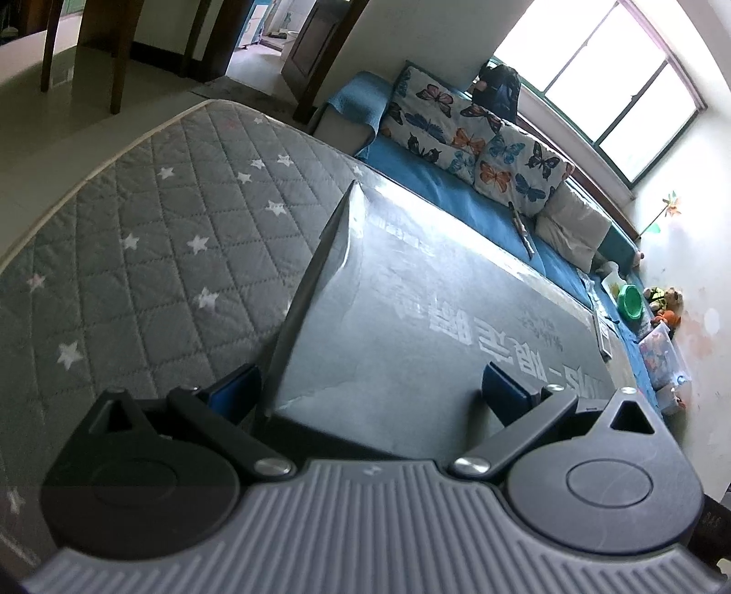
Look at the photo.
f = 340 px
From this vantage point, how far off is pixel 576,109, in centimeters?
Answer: Maybe 227.1 centimeters.
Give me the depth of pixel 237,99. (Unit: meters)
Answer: 1.875 meters.
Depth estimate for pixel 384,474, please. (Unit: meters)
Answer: It's 0.061 meters away.
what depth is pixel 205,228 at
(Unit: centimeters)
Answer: Depth: 34.6 centimeters.
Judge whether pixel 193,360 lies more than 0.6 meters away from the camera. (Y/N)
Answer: N.
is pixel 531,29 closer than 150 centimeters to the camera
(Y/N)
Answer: N.
